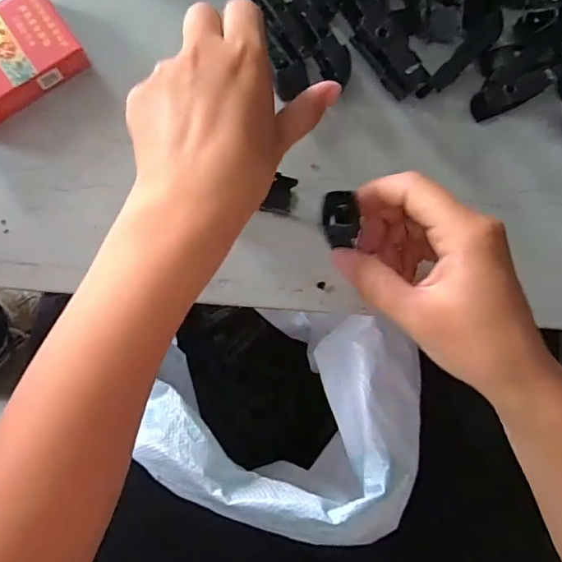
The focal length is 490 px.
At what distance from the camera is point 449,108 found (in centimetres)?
32.6

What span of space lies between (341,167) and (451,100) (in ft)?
0.288

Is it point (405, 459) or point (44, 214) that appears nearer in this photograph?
point (44, 214)

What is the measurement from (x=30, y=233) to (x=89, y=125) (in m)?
0.077

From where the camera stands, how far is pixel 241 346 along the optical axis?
687mm

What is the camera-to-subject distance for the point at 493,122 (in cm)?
33.4

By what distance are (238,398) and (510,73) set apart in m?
0.507

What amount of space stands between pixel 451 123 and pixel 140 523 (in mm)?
433

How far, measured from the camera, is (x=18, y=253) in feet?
0.935

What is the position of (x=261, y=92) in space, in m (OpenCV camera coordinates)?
(-0.009, -0.089, 0.223)

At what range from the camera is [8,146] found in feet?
0.937

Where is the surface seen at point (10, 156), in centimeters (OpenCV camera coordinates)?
(-16.8, -7.7, 28.5)

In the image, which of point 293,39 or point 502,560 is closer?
point 293,39

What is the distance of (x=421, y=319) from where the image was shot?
240 millimetres

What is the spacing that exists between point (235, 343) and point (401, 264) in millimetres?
427

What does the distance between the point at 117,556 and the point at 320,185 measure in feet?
1.252

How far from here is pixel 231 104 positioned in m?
0.214

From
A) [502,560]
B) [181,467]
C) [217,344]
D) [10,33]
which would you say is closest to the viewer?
[10,33]

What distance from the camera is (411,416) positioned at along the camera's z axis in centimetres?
38.4

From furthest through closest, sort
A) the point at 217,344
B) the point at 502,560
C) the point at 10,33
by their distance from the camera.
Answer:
1. the point at 217,344
2. the point at 502,560
3. the point at 10,33

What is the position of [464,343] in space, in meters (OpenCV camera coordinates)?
(0.083, 0.027, 0.237)

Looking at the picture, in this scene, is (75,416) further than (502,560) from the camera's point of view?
No

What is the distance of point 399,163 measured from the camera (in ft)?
1.054
